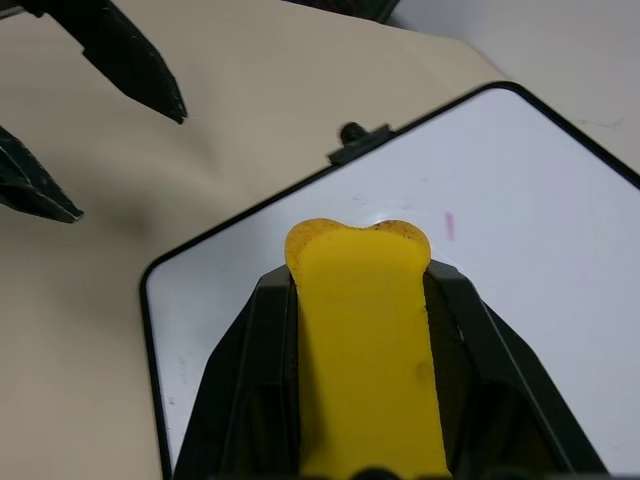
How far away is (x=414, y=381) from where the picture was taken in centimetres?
7.9

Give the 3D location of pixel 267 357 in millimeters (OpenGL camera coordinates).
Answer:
(-8, -20, -68)

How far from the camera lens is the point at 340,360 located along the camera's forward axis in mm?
80

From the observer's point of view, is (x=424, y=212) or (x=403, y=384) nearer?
(x=403, y=384)

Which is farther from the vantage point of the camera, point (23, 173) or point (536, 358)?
point (23, 173)

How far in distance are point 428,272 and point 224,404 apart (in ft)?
0.174

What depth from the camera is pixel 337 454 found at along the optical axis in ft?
0.242

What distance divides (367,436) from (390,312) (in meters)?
0.025

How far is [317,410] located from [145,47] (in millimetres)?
164

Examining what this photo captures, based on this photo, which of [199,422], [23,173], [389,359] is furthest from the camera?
[23,173]

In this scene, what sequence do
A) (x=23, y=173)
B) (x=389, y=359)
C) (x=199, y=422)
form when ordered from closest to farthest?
(x=199, y=422) < (x=389, y=359) < (x=23, y=173)

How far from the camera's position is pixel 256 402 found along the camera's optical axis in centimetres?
6.3

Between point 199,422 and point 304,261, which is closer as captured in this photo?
point 199,422

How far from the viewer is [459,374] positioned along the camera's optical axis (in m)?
0.068

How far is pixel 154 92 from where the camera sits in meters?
0.173

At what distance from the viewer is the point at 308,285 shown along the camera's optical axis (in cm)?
8.6

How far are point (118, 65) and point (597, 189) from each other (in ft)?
0.644

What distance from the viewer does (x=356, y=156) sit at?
18.0 cm

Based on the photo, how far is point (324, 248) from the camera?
3.51 inches

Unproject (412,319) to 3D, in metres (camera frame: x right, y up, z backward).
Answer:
(0.021, -0.017, -0.084)

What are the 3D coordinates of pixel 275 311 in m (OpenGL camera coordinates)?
(-0.008, -0.014, -0.080)
